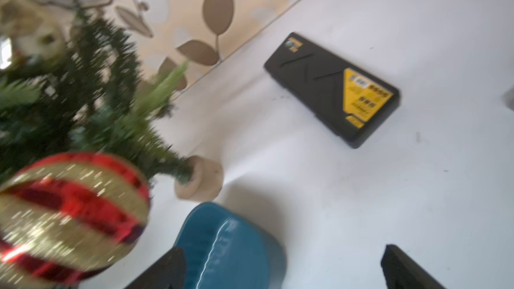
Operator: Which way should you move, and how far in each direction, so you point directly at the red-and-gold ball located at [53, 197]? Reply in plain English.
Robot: The horizontal and vertical correction to target the red-and-gold ball is 12.1cm to the left and 1.9cm up.
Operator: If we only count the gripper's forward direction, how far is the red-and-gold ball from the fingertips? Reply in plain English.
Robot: Counting only the direction the gripper points, the red-and-gold ball is ahead of the jaw tips by 1.9cm.
